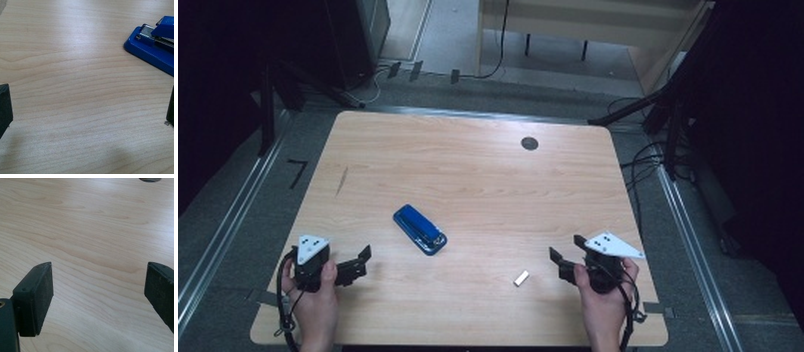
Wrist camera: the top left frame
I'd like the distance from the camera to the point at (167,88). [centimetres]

16.2 cm

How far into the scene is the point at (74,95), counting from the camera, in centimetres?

13.4 cm

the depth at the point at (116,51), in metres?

0.181 m

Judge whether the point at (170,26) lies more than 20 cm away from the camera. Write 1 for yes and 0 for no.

0

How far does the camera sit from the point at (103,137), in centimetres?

11.7 cm

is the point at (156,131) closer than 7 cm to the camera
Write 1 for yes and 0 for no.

0

